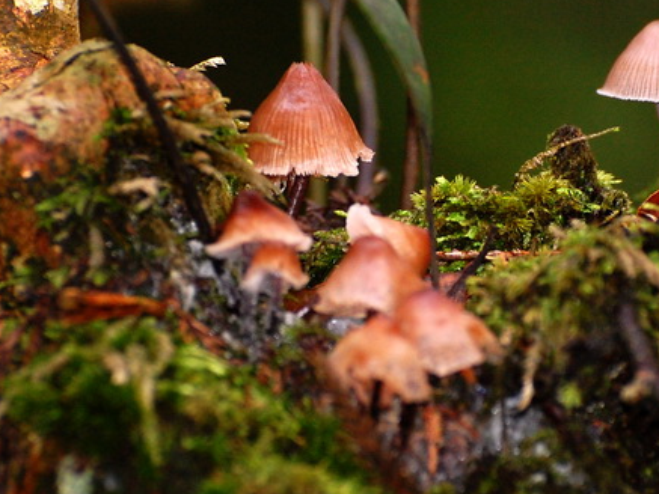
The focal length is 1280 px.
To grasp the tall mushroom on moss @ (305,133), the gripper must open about 0.8 inches.
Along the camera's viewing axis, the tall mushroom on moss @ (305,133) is 9.2 inches out.
